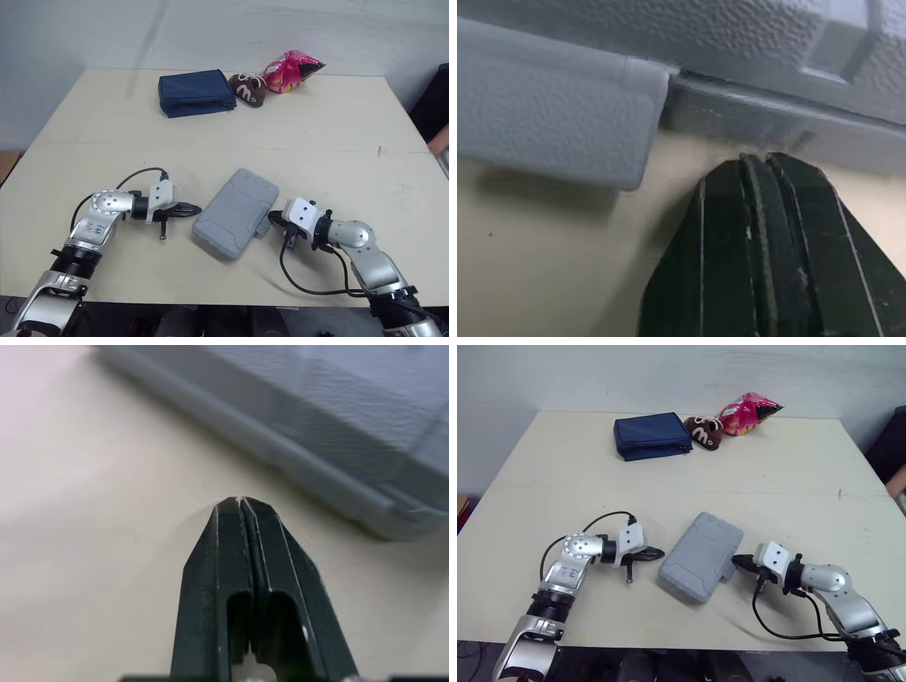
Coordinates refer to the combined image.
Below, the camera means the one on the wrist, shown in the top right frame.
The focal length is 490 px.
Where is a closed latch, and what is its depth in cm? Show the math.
Location: (516, 99)
Edges: (510, 168), (539, 38)
Apparent span = √((539 − 510)² + (168 − 38)²) = 133 px
Physical span ≈ 1.9 cm
Distance = focal length × physical span ÷ apparent span = 490 × 1.9 ÷ 133 = 7.0 cm
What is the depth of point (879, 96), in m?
0.077
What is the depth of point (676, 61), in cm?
7.3
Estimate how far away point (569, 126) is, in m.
0.071
